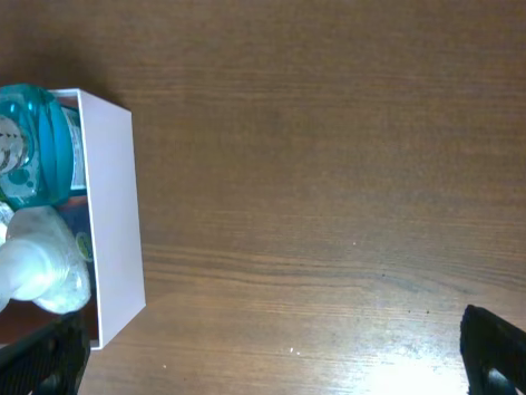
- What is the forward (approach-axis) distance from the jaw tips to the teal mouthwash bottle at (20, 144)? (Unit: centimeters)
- 12.4 centimeters
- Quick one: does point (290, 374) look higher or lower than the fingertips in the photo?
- lower
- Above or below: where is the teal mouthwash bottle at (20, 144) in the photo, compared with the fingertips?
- above
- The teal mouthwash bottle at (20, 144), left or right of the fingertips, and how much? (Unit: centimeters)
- 13.6 centimeters to the left
